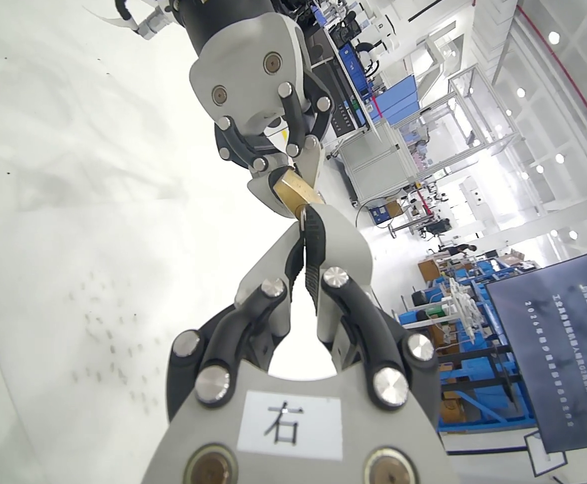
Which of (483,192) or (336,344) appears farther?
(483,192)

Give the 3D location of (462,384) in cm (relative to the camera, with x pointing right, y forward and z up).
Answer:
(151.9, 213.5, -127.6)

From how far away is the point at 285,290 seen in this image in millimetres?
87

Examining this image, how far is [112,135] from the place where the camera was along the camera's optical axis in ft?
0.928

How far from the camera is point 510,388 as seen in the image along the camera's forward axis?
190.7 cm

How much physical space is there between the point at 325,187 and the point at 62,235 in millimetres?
2777

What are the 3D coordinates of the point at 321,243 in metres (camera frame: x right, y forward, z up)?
(0.013, 0.105, 0.000)

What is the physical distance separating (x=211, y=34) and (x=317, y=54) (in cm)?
412.9

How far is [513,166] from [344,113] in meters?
4.606

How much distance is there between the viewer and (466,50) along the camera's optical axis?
4861mm

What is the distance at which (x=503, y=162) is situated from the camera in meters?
4.929

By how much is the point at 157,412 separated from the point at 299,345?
0.804ft

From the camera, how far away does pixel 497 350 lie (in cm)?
189.7

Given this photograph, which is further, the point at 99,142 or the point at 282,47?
the point at 99,142

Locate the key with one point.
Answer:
(304, 216)

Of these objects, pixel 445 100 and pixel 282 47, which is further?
pixel 445 100

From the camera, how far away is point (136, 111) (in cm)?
31.8

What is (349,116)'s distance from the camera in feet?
9.293
